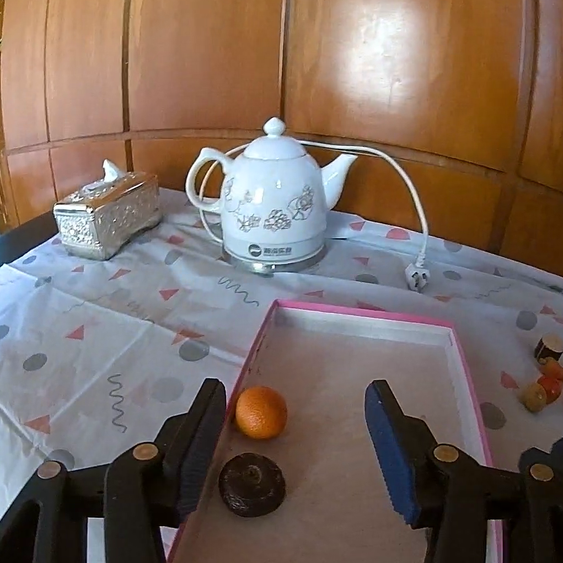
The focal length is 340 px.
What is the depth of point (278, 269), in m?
0.46
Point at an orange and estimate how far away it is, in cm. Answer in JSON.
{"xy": [261, 411], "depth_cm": 22.1}
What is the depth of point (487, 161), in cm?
43.7
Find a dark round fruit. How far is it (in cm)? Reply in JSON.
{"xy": [252, 481], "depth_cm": 18.6}
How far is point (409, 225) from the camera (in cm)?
53.7
